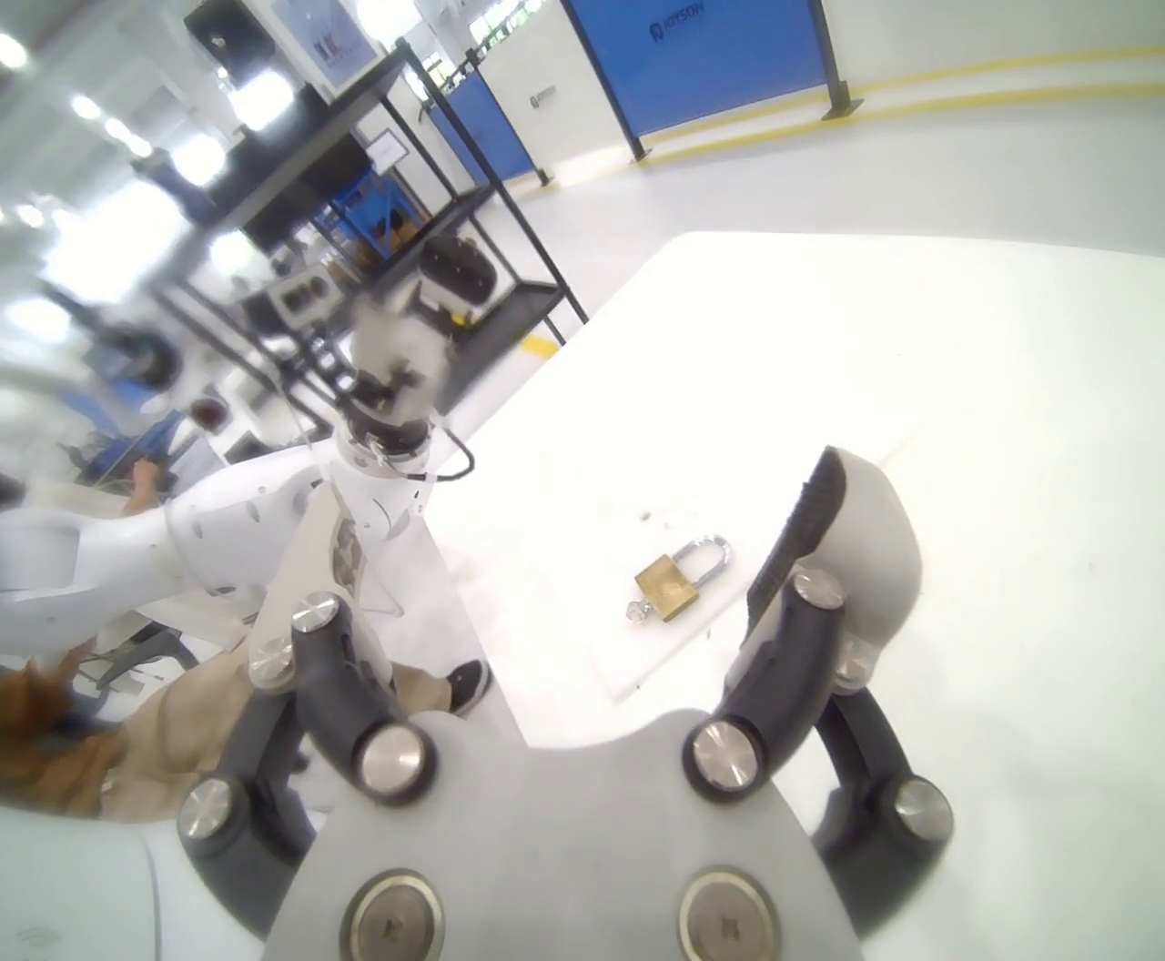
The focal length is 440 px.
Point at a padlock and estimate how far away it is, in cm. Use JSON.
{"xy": [669, 591], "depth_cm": 34.0}
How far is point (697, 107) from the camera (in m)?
2.44
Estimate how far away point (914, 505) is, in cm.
28.5
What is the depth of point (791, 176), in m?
1.78
